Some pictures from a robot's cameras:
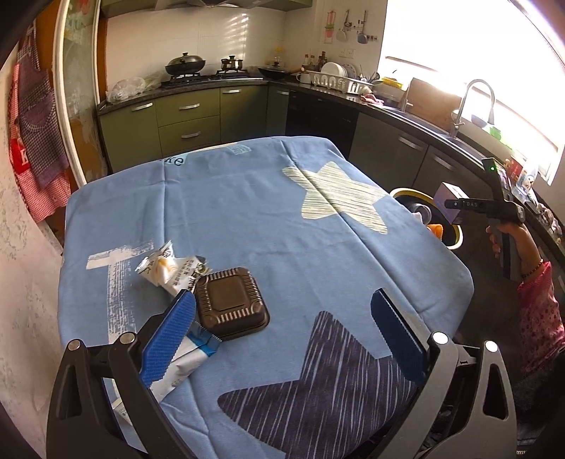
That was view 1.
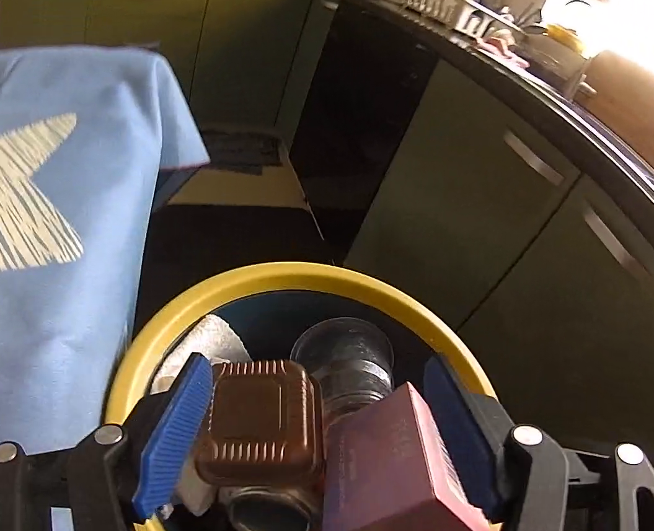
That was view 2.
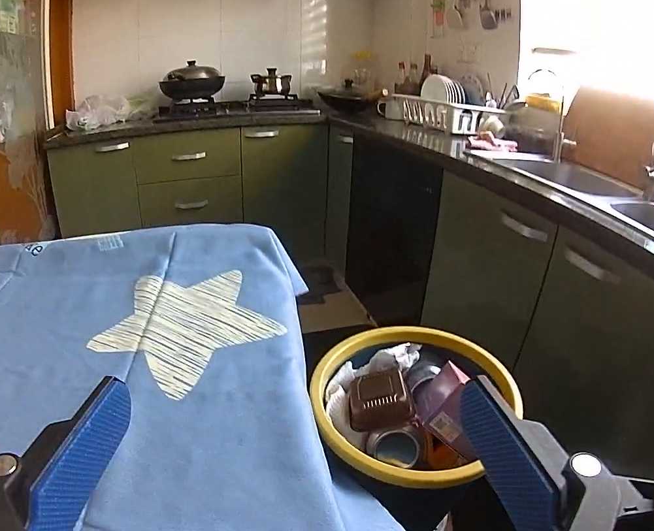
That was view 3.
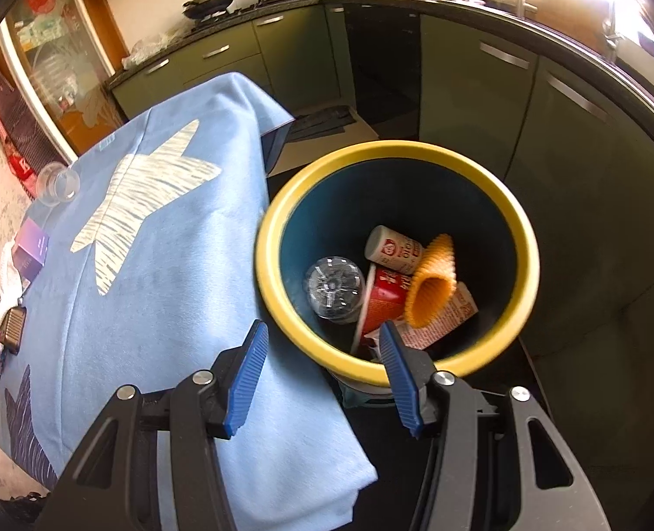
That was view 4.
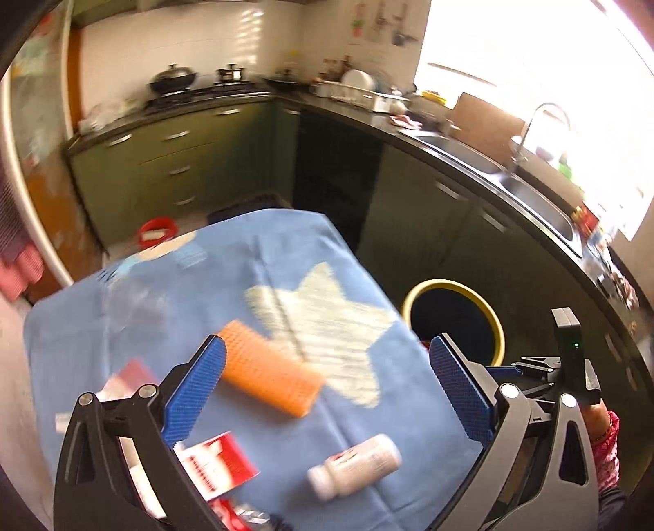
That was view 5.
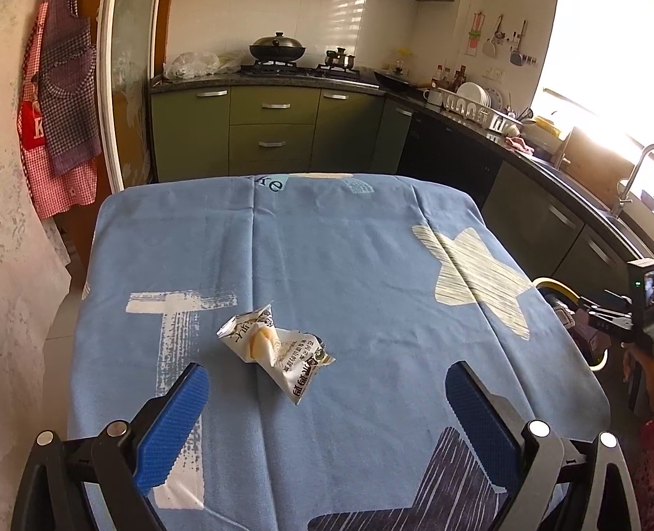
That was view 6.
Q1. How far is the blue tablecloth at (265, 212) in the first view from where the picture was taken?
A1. I'd say 32.9 cm.

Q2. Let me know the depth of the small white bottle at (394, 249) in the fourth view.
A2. Close to 31.6 cm.

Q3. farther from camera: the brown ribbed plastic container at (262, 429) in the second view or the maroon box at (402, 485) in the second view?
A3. The brown ribbed plastic container is further away.

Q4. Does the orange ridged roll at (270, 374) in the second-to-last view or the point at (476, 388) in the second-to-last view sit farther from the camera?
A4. The orange ridged roll at (270, 374) in the second-to-last view lies farther out.

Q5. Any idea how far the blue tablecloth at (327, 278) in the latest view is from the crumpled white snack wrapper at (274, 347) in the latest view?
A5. Roughly 12.4 cm in a straight line.

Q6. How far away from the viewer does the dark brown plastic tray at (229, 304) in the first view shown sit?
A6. It's roughly 18.8 cm from the lens.

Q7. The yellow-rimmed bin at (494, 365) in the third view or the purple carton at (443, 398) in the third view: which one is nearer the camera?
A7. It looks like the purple carton is nearer.

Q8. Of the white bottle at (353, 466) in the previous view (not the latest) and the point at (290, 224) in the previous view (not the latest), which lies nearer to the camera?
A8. It looks like the white bottle at (353, 466) in the previous view (not the latest) is nearer.

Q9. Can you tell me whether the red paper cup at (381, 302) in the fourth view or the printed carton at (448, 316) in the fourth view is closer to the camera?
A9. The printed carton is closer.

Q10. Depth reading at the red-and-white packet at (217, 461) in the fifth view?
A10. Somewhere near 16.3 cm.

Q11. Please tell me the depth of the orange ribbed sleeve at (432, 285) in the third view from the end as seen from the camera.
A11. The camera is 20.5 cm from the orange ribbed sleeve at (432, 285) in the third view from the end.

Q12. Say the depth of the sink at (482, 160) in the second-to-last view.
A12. About 88.1 cm from the camera.

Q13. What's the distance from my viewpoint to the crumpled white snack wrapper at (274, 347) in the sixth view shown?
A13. That's 21.4 cm.

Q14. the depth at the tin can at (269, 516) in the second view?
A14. Somewhere near 17.5 cm.

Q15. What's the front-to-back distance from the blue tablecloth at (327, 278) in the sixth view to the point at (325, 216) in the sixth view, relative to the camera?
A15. Just about 8.9 cm.

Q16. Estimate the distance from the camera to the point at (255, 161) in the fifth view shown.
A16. The point at (255, 161) in the fifth view shown sits about 150.5 cm away.

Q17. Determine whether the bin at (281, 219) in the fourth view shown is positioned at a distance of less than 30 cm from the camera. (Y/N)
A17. Y.

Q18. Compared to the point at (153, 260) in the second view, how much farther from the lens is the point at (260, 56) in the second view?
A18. Just about 34.6 cm.

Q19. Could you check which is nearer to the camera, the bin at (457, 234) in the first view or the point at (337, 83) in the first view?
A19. The bin at (457, 234) in the first view, it seems.

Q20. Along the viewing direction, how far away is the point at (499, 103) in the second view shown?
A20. Estimated at 54.4 cm.

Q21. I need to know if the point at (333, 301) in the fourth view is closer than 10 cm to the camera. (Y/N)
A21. N.

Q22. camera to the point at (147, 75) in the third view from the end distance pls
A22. Looks like 92.8 cm.

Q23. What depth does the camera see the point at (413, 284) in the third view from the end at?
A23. 20.5 cm.

